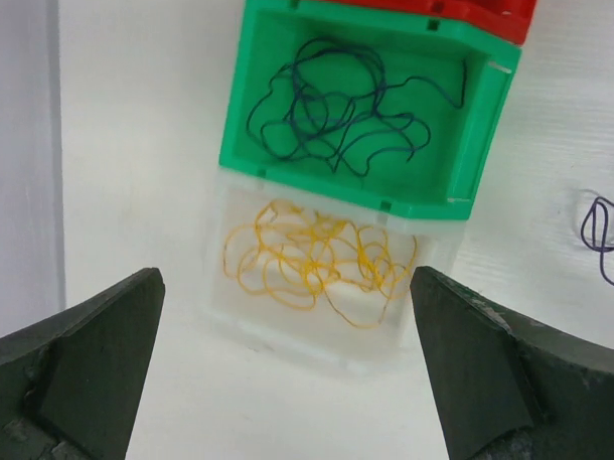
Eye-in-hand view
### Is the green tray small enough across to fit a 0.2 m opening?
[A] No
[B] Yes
[B] Yes

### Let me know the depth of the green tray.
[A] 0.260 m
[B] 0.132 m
[A] 0.260 m

